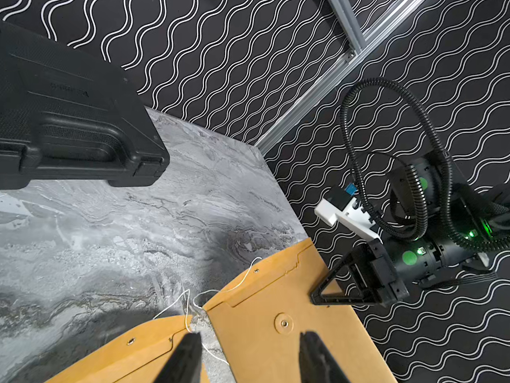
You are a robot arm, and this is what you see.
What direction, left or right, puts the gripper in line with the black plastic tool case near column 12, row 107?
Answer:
left
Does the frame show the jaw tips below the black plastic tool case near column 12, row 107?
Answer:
yes
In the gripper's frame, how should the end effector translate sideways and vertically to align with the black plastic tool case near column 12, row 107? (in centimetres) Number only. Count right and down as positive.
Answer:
[-21.8, -4.6]
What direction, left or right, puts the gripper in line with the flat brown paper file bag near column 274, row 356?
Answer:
right
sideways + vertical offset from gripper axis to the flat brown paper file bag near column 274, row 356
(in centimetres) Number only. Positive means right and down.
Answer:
[2.6, 22.1]
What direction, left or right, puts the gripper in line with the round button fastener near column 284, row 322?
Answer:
right
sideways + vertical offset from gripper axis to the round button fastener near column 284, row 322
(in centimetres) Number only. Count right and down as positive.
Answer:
[3.9, 19.5]
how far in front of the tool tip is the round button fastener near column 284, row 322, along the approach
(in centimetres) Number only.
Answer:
17.0
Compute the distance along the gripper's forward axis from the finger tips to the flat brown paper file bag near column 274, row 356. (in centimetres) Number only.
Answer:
14.6
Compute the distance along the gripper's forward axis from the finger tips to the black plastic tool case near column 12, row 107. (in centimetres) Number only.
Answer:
18.9
